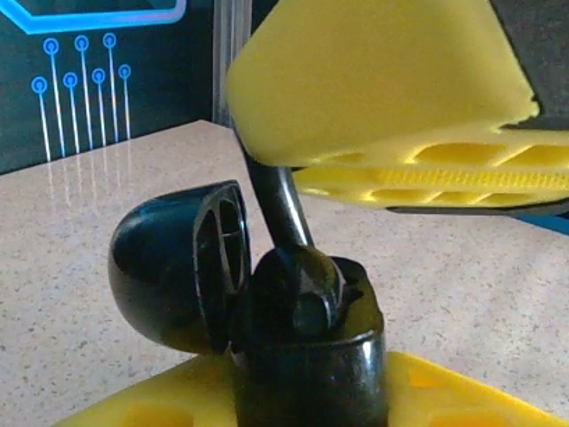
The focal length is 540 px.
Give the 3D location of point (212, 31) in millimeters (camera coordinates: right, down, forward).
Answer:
(-101, -255, 750)

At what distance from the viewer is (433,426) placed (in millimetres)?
67

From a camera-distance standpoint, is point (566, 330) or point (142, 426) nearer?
point (142, 426)

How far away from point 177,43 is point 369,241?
1.298 feet

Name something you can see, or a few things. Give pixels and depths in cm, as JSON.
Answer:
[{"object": "black charging case", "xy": [306, 409], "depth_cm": 6.2}, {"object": "earbud", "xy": [284, 206], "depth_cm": 7.6}]

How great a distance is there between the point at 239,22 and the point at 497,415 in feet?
2.421

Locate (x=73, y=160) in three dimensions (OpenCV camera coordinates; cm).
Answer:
(-23.8, -6.0, 61.8)

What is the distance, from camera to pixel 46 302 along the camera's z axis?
15.26 inches

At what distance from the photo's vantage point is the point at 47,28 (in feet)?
1.854

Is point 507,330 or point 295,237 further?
point 507,330

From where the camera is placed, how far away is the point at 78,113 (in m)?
0.626

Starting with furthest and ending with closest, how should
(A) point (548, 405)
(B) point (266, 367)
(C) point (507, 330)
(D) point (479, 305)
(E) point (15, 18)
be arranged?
(E) point (15, 18)
(D) point (479, 305)
(C) point (507, 330)
(A) point (548, 405)
(B) point (266, 367)

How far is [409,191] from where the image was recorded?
0.094 metres

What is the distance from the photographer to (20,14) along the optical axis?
21.17 inches

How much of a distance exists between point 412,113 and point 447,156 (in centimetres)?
1.4

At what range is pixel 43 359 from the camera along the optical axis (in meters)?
0.338

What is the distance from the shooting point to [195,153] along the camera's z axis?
66.1 centimetres

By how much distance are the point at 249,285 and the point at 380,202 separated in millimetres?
36
